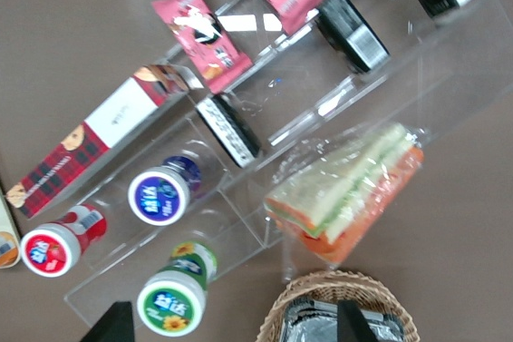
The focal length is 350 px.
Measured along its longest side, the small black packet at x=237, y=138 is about 7.3 cm.
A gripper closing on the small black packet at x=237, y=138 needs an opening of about 3.2 cm.
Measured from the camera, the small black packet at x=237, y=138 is 33.8 cm away.
